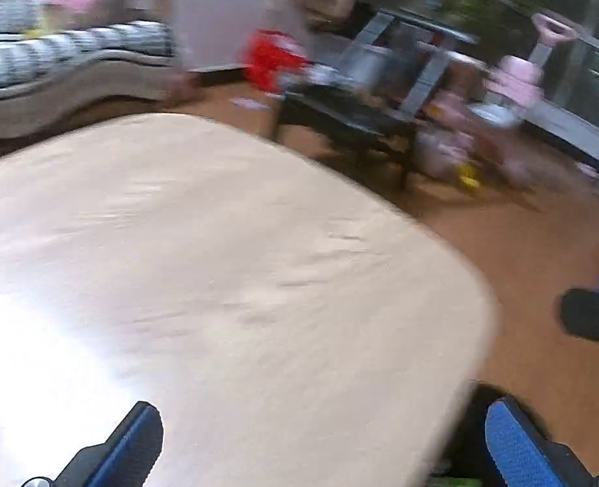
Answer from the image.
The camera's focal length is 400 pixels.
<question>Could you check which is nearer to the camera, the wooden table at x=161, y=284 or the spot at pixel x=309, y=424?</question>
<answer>spot at pixel x=309, y=424</answer>
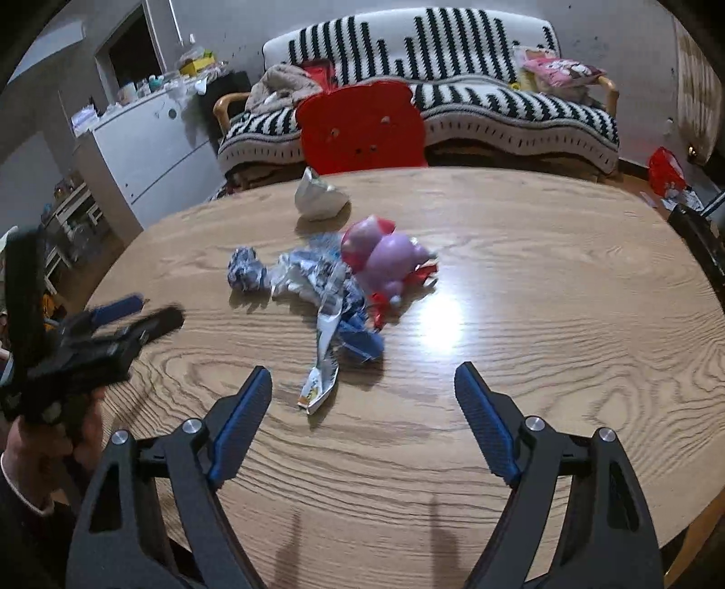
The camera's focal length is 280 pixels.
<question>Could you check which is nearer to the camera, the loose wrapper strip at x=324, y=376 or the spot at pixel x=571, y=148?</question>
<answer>loose wrapper strip at x=324, y=376</answer>
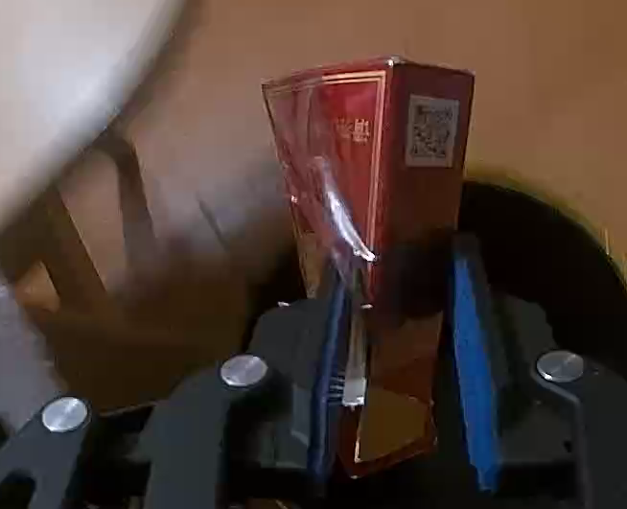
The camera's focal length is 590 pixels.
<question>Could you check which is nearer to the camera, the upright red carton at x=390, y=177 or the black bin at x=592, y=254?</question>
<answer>upright red carton</answer>
